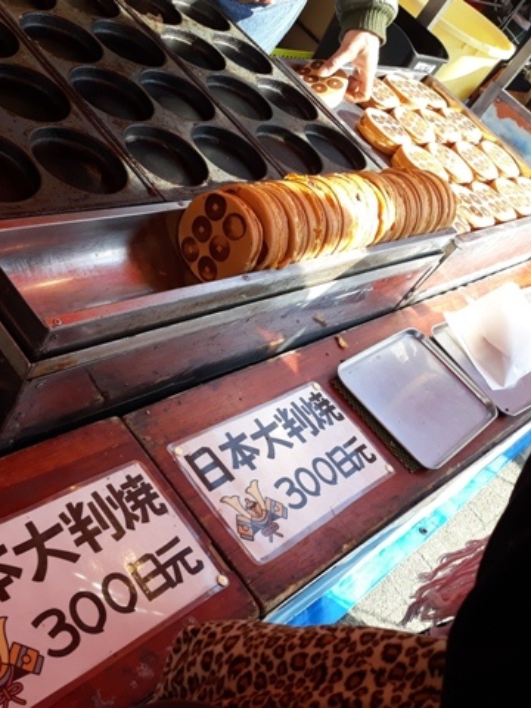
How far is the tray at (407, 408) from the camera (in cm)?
108.7
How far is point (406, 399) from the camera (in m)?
1.077
